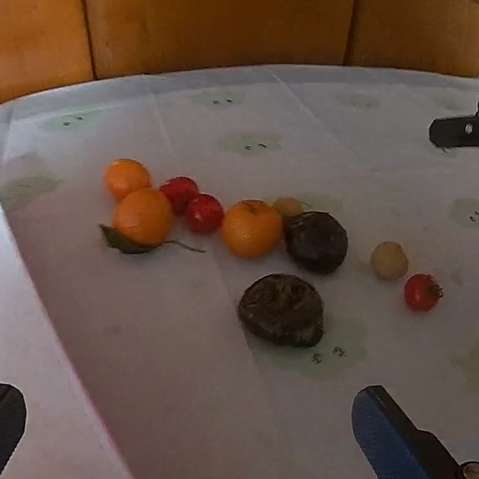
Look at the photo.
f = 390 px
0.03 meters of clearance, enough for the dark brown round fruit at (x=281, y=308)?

no

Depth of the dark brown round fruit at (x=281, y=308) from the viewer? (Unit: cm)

Its depth is about 20.6 centimeters.

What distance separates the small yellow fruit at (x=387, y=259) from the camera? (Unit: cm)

Somewhere near 23.9 centimeters.

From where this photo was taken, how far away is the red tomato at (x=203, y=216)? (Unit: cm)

26.4 centimeters, roughly.

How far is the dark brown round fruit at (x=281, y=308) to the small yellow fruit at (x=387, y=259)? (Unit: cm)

Roughly 9.4 centimeters.

